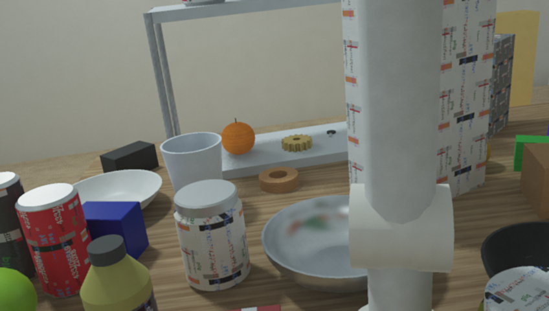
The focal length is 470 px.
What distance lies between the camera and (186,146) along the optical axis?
0.729 metres

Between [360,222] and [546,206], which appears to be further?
[546,206]

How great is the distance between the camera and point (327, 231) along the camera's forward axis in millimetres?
609

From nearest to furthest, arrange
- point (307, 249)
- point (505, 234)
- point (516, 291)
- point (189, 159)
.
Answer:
point (516, 291)
point (505, 234)
point (307, 249)
point (189, 159)

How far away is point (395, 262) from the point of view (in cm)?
34.4

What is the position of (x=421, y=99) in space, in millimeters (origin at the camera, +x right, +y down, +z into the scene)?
(92, -35, 292)

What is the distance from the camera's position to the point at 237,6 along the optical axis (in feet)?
2.399

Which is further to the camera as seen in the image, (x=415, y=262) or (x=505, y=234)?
(x=505, y=234)

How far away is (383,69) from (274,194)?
1.596 feet

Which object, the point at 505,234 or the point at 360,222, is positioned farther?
the point at 505,234

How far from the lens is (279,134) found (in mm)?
976

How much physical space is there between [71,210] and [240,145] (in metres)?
0.379

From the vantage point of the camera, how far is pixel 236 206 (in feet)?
1.703

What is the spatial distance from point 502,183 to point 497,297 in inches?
17.79

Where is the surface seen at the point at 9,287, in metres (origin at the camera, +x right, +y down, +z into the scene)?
(-0.265, 0.132, 0.468)

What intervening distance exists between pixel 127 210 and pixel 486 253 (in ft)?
1.380

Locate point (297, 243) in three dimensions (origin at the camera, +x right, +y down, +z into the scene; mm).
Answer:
(29, 110, 589)

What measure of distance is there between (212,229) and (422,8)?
1.050ft

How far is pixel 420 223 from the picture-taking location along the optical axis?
332 millimetres

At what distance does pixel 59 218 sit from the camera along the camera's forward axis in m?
0.516

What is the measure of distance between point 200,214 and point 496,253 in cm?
31.8

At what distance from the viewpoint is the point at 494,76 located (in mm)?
844

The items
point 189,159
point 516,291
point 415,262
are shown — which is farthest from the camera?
point 189,159
